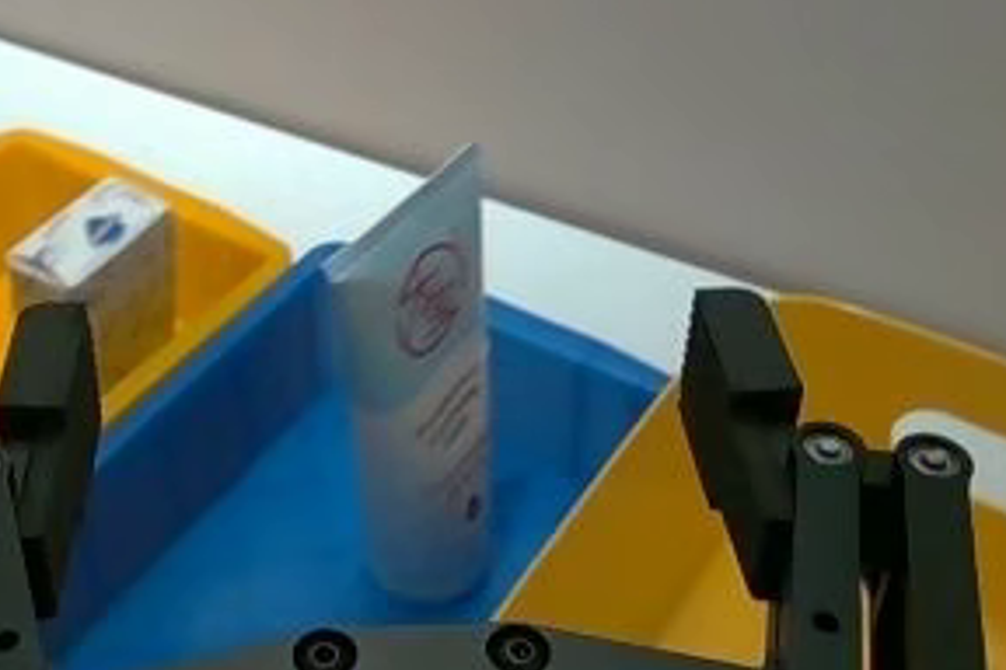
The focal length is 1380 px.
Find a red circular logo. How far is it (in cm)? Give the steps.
Pixel: (427, 301)
Edge pixels: (416, 355), (444, 243)
Span in the image = sqrt((444 - 416)^2 + (355 - 243)^2) = 115 px
Real span ≈ 3.7 cm
Distance = focal length * real span / span in the image = 1380 * 3.7 / 115 = 44.4 cm
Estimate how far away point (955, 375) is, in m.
0.45
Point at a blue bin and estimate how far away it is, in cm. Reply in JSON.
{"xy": [218, 546], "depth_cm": 55.4}
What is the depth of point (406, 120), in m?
0.74
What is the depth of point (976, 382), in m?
0.45
